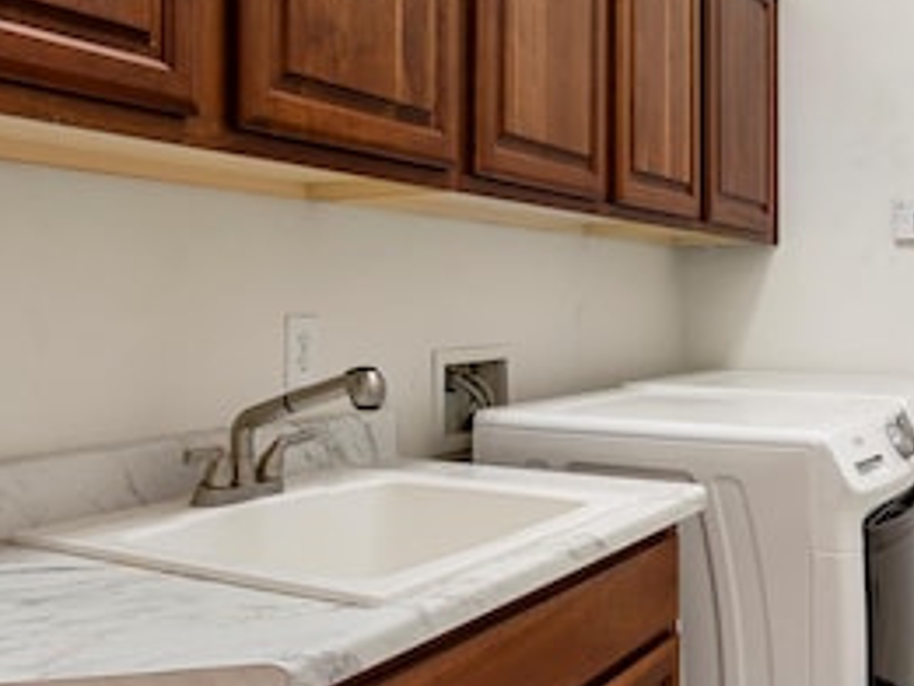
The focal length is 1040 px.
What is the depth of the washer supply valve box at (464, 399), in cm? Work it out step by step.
Edges: (460, 348), (460, 456)
Real size ≈ 22.0 cm
Size in pixels = 456 - 348 = 108 px
Depth = focal length × real size / size in pixels = 1040 × 22.0 / 108 = 211.9 cm
